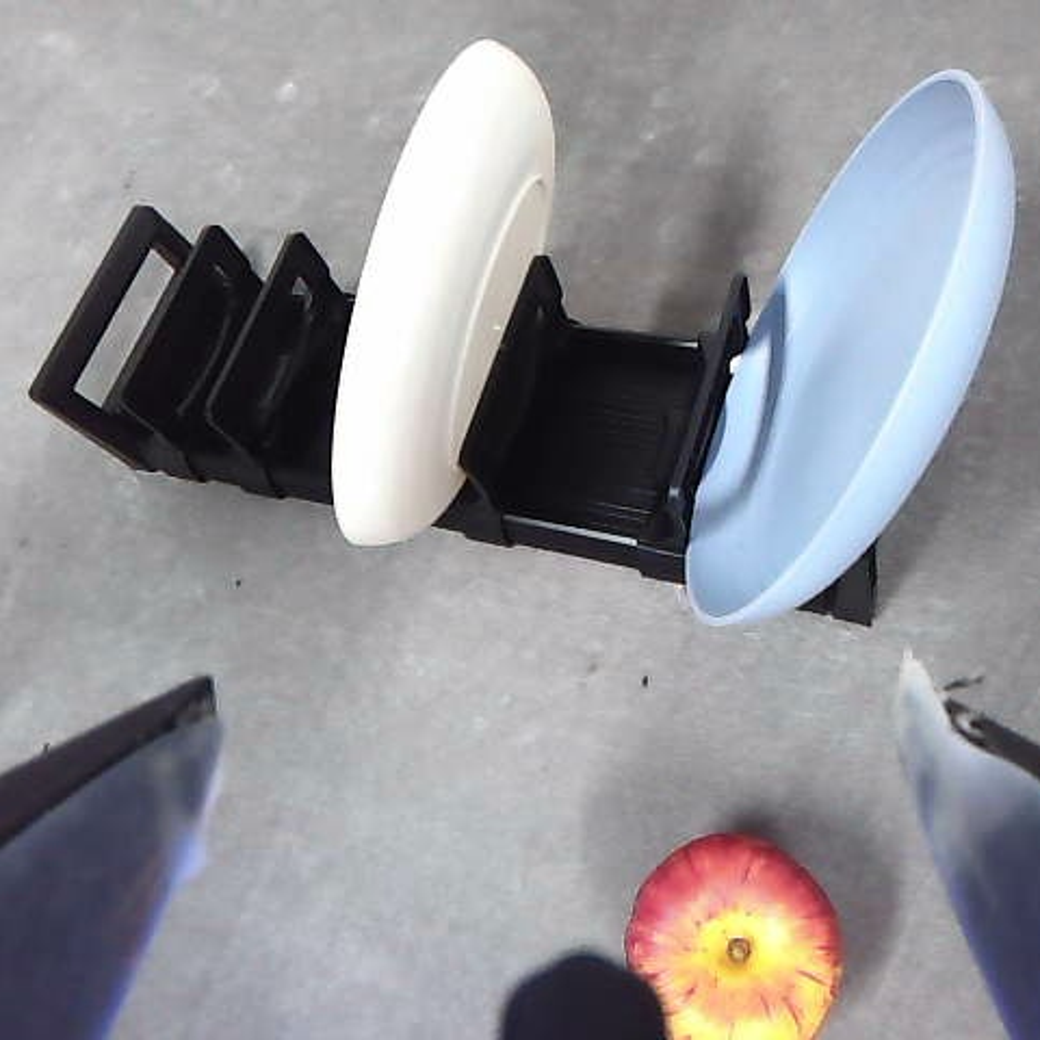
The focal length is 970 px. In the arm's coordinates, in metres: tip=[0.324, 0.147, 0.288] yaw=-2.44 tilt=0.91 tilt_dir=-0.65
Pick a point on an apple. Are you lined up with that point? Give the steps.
Apple: pixel (733, 937)
Where the gripper would land if lowered vertically: (729, 909)
Gap right in the picture ≈ 0.000 m
Gap up in the picture ≈ -0.008 m
Picture right, in the arm's axes = (cos(yaw), sin(yaw)) = (cos(-2.44), sin(-2.44)) = (-0.764, -0.645)
Picture up, in the arm's axes = (-sin(yaw), cos(yaw)) = (0.645, -0.764)
Move = gap right × picture right + gap up × picture up = 0.000 × (-0.764, -0.645) + (-0.008) × (0.645, -0.764) = (-0.005, 0.006) m
Target = tip + move = (0.324, 0.147) + (-0.005, 0.006) = (0.319, 0.153) m
Distance to move = √((-0.005)² + 0.006²) = 0.008 m
Lined up (within 0.02 m)? 0.008 < 0.02, so yes
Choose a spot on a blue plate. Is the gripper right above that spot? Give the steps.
Blue plate: pixel (859, 362)
Where the gripper would land if lowered vertically: (729, 909)
Gap right in the picture ≈ 0.062 m
Gap up in the picture ≈ 0.180 m
Picture right, in the arm's axes = (cos(yaw), sin(yaw)) = (cos(-2.44), sin(-2.44)) = (-0.764, -0.645)
Picture up, in the arm's axes = (-sin(yaw), cos(yaw)) = (0.645, -0.764)
Move = gap right × picture right + gap up × picture up = 0.062 × (-0.764, -0.645) + 0.180 × (0.645, -0.764) = (0.069, -0.178) m
Target = tip + move = (0.324, 0.147) + (0.069, -0.178) = (0.393, -0.031) m
Distance to move = √(0.069² + (-0.178)²) = 0.191 m
Lined up (within 0.02 m)? 0.191 ≥ 0.02, so no
